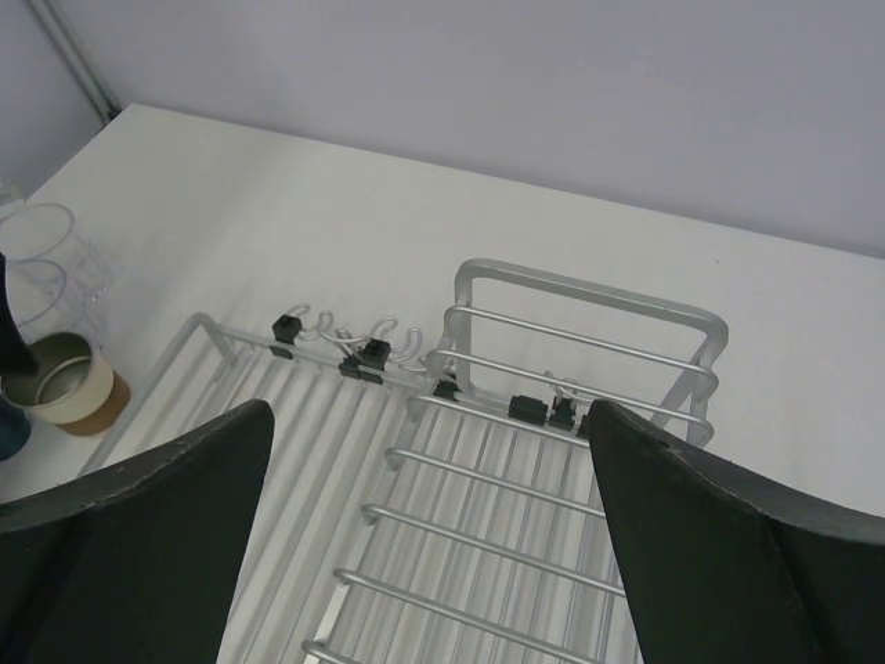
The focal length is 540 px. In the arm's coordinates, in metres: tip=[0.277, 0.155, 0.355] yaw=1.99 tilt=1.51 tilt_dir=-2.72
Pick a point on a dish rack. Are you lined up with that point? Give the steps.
Dish rack: at (429, 529)
Spot straight below the gripper: (449, 612)
Offset right in the image: about -0.016 m
Offset up in the image: about 0.060 m
Image right, in the arm's axes = (cos(yaw), sin(yaw)) = (cos(1.99), sin(1.99)) = (-0.407, 0.913)
Image up, in the arm's axes = (-sin(yaw), cos(yaw)) = (-0.913, -0.407)
Move = offset right * image right + offset up * image up = -0.016 * (-0.407, 0.913) + 0.060 * (-0.913, -0.407) = (-0.048, -0.039) m
Goal = tip + move = (0.277, 0.155) + (-0.048, -0.039) = (0.229, 0.116) m
Distance to move = sqrt((-0.048)^2 + (-0.039)^2) = 0.062 m
Lined up (within 0.02 m)? 0.062 >= 0.02, so no
